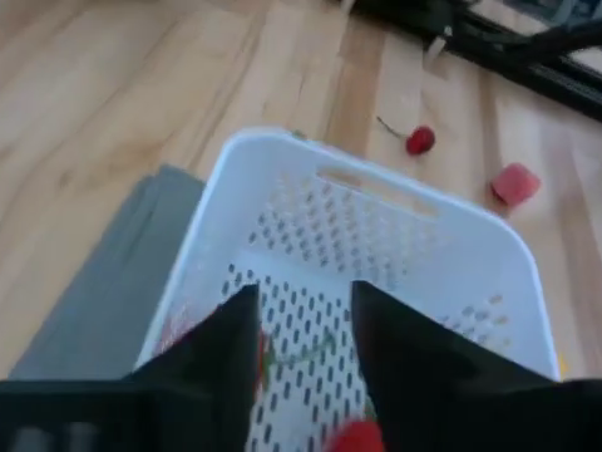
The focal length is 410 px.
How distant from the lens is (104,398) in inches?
1.33

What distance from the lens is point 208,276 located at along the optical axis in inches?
8.37

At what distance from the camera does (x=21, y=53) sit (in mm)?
260

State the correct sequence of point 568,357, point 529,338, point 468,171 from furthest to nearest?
point 468,171
point 568,357
point 529,338

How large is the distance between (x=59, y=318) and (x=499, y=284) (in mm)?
209

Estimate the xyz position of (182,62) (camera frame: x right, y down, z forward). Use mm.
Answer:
(-93, -127, 310)

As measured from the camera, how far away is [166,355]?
2.55 inches

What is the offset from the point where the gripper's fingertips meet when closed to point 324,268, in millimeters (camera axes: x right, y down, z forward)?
(13, 5, 132)

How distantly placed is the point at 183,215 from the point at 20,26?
0.19m

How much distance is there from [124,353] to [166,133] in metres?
0.15

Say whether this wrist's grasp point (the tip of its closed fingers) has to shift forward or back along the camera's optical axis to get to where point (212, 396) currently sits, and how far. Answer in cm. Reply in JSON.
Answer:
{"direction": "back", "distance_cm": 5.4}

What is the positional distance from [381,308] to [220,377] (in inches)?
1.66

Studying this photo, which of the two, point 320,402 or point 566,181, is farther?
point 566,181

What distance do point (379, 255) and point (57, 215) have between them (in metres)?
0.18

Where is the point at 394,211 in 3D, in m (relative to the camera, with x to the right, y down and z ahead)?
(0.044, -0.007, 0.201)

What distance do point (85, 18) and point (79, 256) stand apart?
0.20m

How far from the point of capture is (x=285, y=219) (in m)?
0.21

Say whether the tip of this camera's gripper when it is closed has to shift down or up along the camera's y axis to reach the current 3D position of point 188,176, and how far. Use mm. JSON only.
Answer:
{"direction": "up", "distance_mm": 52}

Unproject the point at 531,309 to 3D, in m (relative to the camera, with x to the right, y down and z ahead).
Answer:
(0.097, 0.035, 0.179)

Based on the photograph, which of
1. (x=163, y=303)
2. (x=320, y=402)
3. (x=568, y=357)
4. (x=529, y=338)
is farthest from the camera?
(x=568, y=357)

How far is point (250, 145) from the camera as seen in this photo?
0.559 feet

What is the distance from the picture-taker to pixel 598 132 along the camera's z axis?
481mm

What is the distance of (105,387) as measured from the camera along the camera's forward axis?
0.111 ft

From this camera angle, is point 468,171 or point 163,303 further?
point 468,171

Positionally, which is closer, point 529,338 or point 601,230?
point 529,338

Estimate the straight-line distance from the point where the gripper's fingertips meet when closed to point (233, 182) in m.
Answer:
0.09

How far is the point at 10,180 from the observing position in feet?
0.70
